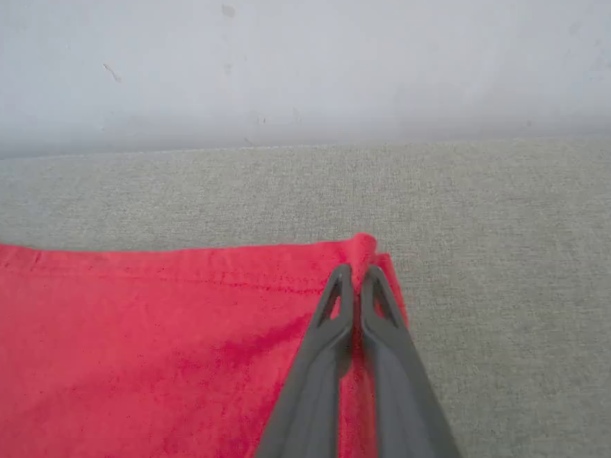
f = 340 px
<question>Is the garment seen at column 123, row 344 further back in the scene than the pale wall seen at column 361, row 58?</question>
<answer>no</answer>
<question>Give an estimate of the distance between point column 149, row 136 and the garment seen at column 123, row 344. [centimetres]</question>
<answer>27.0 centimetres</answer>
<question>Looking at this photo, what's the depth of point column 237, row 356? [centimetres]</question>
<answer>17.7 centimetres</answer>
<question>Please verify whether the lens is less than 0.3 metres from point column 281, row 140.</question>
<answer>no</answer>
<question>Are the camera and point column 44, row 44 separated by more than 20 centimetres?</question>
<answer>yes</answer>
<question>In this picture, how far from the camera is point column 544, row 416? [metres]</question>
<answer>0.146 metres</answer>
